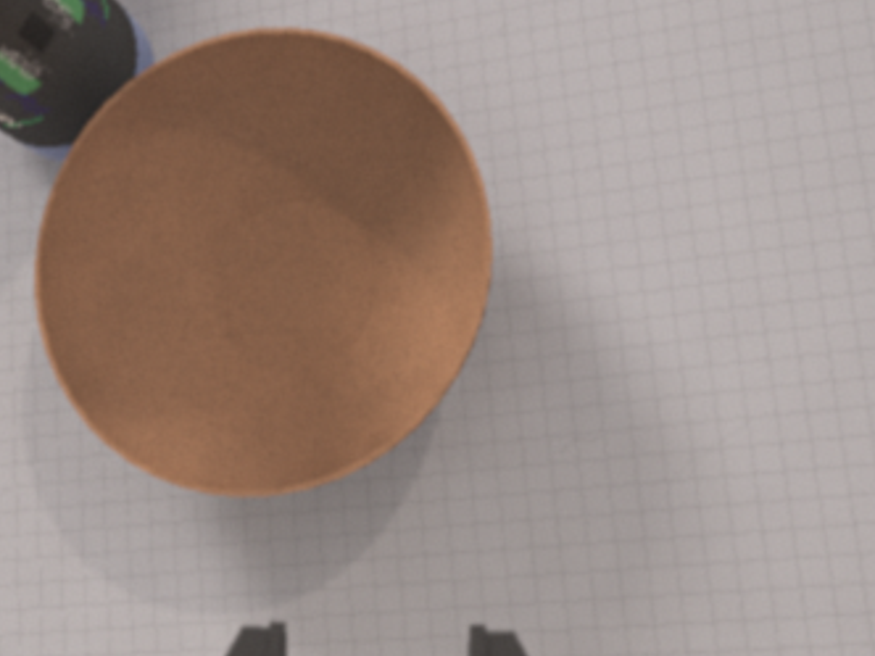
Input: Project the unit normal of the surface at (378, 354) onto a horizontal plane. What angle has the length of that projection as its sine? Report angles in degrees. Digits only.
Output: 29
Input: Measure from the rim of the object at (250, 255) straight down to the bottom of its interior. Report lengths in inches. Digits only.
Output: 1.7
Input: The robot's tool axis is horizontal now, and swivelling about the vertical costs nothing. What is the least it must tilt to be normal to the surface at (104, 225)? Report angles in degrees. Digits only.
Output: 40
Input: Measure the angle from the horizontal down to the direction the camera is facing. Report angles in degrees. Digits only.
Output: 76
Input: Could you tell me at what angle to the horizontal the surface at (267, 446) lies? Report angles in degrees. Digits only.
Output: 40
